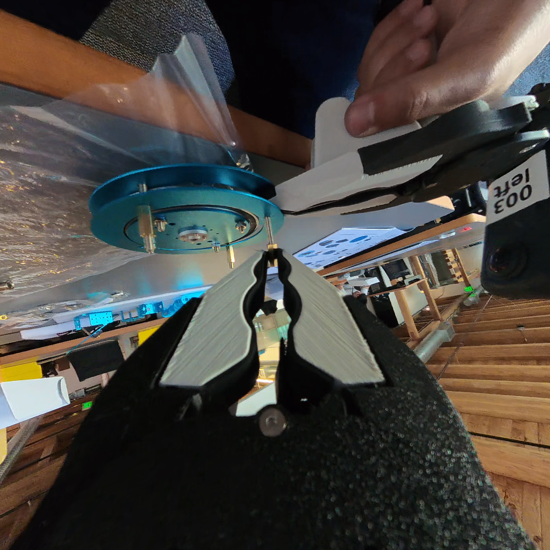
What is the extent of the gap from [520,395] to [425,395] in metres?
5.254

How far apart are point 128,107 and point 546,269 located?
0.210 meters

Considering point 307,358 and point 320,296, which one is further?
point 320,296

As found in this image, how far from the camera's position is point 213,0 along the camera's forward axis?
6.36 inches

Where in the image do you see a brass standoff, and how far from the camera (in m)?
(273, 247), 0.142 m

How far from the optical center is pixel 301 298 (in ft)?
0.306

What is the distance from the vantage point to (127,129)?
0.343 feet

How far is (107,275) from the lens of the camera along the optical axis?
0.290 metres

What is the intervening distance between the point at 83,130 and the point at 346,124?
0.126 meters

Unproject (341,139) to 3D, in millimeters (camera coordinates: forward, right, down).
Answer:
(132, 38, -77)

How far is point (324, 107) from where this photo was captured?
13.5 centimetres

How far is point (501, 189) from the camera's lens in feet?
0.490

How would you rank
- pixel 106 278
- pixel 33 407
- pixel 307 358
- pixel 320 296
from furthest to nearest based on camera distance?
pixel 33 407 > pixel 106 278 > pixel 320 296 > pixel 307 358

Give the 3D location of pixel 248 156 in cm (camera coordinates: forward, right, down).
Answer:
(14.7, -1.7, -7.6)

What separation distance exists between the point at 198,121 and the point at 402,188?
0.137 meters

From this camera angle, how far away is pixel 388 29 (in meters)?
0.132

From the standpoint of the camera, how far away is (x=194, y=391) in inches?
2.44

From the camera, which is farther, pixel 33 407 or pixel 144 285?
pixel 33 407
